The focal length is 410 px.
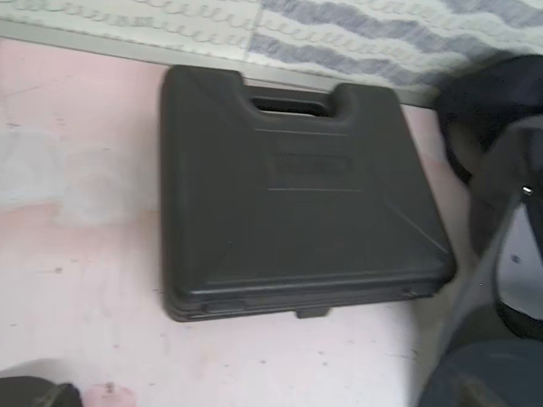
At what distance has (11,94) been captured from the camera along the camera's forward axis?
13.63 inches

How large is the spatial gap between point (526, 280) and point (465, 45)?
0.26 metres

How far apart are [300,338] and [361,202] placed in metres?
0.11

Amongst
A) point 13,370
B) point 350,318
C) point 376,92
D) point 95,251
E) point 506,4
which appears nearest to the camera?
point 13,370

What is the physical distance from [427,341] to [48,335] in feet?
0.99

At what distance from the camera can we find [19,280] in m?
0.29

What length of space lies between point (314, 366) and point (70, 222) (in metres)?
0.22

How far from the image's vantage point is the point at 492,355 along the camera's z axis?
0.31m

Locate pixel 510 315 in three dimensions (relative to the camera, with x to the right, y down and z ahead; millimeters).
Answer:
(213, 92, 372)

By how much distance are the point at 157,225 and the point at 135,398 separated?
11.8 cm

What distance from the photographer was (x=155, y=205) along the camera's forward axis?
13.47 inches

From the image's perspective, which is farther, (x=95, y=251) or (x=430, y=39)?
(x=430, y=39)

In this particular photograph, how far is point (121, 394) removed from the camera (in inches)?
11.04

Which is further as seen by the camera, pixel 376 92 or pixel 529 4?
pixel 529 4

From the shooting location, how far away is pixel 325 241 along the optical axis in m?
0.30

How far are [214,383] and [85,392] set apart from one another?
8.5 centimetres

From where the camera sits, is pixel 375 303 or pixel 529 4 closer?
pixel 375 303

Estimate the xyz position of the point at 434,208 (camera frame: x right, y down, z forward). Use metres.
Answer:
(0.139, 0.003, 0.349)

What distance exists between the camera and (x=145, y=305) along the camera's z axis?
30.8 cm

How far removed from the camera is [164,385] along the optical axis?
0.29 metres

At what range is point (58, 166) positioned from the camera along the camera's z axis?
0.33 m

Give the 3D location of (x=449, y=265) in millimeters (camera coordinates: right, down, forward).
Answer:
(141, 45, 328)

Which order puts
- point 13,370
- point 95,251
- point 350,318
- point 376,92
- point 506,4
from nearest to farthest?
point 13,370
point 95,251
point 350,318
point 376,92
point 506,4
